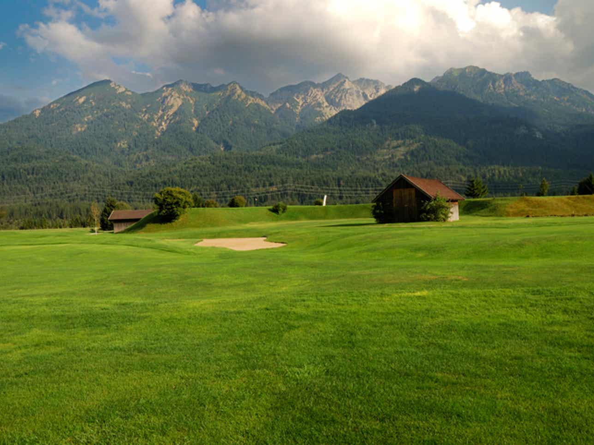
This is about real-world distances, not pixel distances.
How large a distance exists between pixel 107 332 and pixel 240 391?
16.8ft

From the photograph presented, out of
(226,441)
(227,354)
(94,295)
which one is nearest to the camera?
(226,441)

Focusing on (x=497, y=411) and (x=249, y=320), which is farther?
(x=249, y=320)

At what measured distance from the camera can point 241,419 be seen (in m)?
5.72

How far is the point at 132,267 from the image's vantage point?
23884mm

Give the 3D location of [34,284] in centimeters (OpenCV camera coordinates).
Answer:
(-1209, 285, 1837)

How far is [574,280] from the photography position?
1237 centimetres

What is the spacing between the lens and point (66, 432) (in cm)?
559

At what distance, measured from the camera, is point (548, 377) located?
6.62 metres

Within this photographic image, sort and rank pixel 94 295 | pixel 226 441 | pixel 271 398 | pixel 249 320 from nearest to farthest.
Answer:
pixel 226 441 → pixel 271 398 → pixel 249 320 → pixel 94 295

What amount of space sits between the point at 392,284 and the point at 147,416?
9887 millimetres

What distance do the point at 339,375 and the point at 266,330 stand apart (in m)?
2.94

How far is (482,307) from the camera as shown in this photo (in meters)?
10.3

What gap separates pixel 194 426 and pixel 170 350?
3.23 metres

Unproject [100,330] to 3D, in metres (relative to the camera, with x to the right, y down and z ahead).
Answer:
(-5.00, 2.77, 10.14)

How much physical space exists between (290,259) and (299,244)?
1774 cm

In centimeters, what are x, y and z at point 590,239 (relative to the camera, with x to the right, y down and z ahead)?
(1766, 105, 2344)

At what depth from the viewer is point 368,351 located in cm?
800

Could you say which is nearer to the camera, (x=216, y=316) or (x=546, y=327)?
(x=546, y=327)

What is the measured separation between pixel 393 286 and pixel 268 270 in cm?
859

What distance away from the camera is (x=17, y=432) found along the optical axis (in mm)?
5558

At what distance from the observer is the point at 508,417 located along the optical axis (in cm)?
550

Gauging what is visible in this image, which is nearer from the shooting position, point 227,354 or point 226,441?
point 226,441
